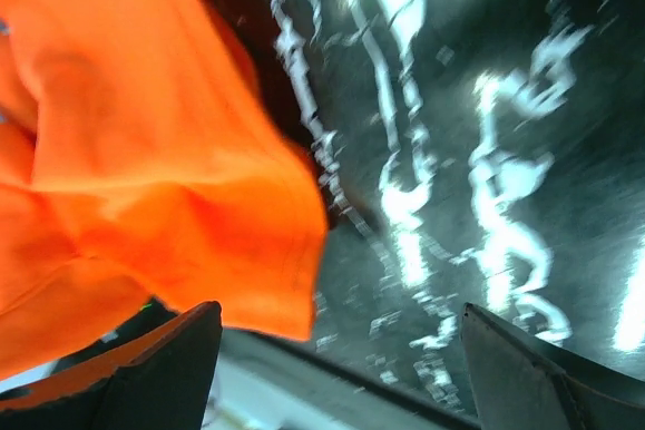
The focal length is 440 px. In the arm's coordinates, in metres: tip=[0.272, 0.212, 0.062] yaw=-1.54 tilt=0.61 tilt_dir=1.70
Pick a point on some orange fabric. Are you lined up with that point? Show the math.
Orange fabric: pixel (142, 177)
Going straight down, the gripper lands at: (414, 214)
Offset right in the picture ≈ -0.113 m
Offset up in the picture ≈ -0.005 m, after correcting for the viewing angle (in raw pixels, the point is above the landing spot)
Picture right, in the arm's axes = (cos(yaw), sin(yaw)) = (cos(-1.54), sin(-1.54)) = (0.031, -1.000)
Picture up, in the arm's axes = (-sin(yaw), cos(yaw)) = (1.000, 0.031)
Move = offset right × picture right + offset up × picture up = -0.113 × (0.031, -1.000) + (-0.005) × (1.000, 0.031) = (-0.009, 0.113) m
Target = tip + move = (0.272, 0.212) + (-0.009, 0.113) = (0.263, 0.325) m
Length of the move = √((-0.009)² + 0.113²) = 0.113 m
Lined up (within 0.02 m)? 0.113 ≥ 0.02, so no
